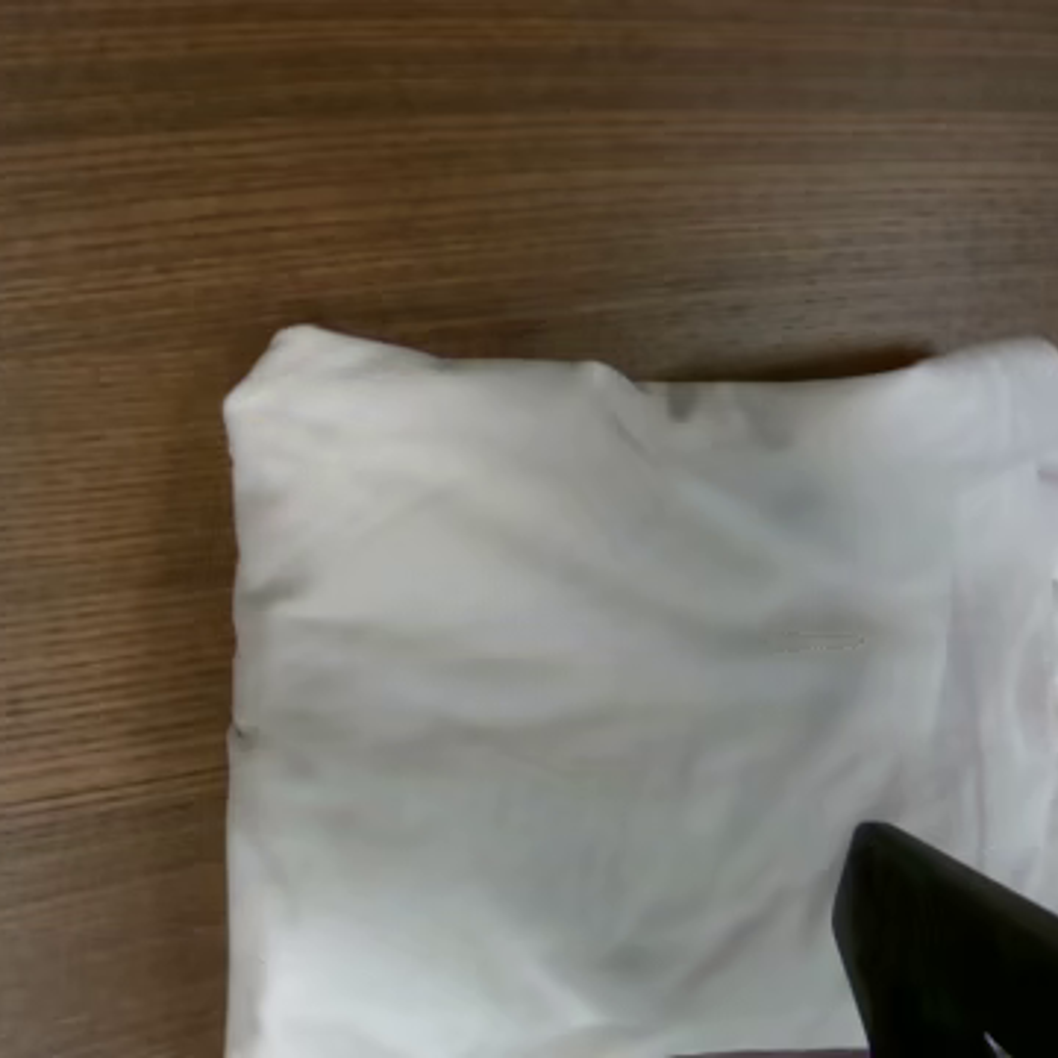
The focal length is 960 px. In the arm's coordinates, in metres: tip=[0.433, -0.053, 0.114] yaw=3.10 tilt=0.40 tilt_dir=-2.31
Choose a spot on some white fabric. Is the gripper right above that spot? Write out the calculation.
White fabric: pixel (648, 612)
Spot straight below the gripper: (238, 601)
Offset right in the picture: about 0.098 m
Offset up in the picture: about -0.007 m
Picture right, in the arm's axes = (cos(yaw), sin(yaw)) = (cos(3.10), sin(3.10)) = (-0.999, 0.042)
Picture up, in the arm's axes = (-sin(yaw), cos(yaw)) = (-0.042, -0.999)
Move = offset right * picture right + offset up * picture up = 0.098 * (-0.999, 0.042) + (-0.007) * (-0.042, -0.999) = (-0.098, 0.011) m
Goal = tip + move = (0.433, -0.053) + (-0.098, 0.011) = (0.335, -0.042) m
Length of the move = sqrt((-0.098)^2 + 0.011^2) = 0.099 m
Lined up (within 0.02 m)? 0.099 >= 0.02, so no
